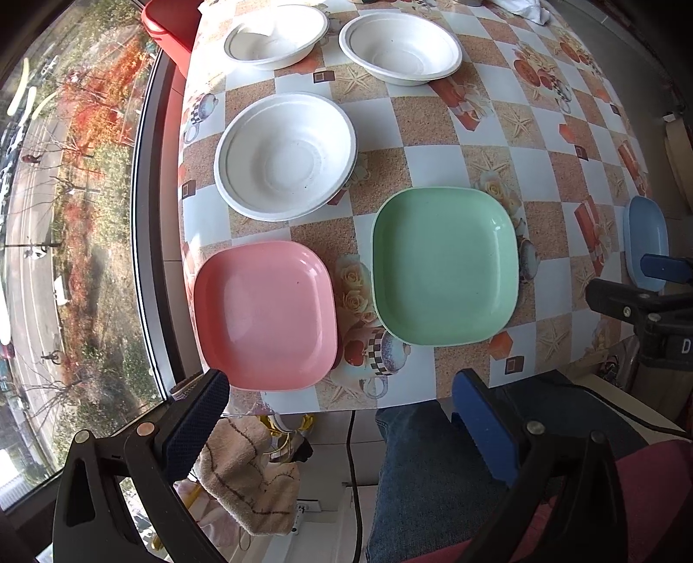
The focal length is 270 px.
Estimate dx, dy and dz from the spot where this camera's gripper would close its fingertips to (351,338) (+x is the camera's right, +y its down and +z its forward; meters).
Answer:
(0.010, 0.003, 0.106)

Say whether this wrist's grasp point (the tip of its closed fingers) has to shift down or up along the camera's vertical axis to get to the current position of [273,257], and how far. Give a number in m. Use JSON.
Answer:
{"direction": "up", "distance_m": 0.069}

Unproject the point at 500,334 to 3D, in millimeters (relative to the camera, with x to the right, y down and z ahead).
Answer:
(150, 36, 218)

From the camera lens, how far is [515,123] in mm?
184

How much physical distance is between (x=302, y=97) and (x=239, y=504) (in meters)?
0.590

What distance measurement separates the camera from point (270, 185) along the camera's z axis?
208 millimetres

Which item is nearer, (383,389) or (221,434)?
(383,389)

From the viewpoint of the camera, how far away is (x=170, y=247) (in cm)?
76.5

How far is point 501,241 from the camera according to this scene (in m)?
0.197

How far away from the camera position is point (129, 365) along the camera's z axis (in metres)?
0.628

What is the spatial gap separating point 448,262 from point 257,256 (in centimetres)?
16.3

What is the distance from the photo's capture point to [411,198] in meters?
0.203

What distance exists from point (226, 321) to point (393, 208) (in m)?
0.183

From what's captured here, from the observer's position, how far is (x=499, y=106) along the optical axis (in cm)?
18.6

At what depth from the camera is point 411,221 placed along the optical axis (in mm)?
208

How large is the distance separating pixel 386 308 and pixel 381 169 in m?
0.119

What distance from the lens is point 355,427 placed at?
2.645ft

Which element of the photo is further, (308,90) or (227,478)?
(227,478)

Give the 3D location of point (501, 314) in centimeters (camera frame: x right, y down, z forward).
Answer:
(14.0, 1.5, 20.2)

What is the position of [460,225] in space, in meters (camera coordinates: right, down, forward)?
(0.099, -0.059, 0.202)

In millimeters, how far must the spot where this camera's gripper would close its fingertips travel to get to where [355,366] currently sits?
113

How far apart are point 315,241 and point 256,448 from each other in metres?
0.400

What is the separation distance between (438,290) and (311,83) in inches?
9.37

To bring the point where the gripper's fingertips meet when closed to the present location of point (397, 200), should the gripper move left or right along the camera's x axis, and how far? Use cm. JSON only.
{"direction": "right", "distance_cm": 4.6}

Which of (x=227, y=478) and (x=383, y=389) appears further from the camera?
(x=227, y=478)
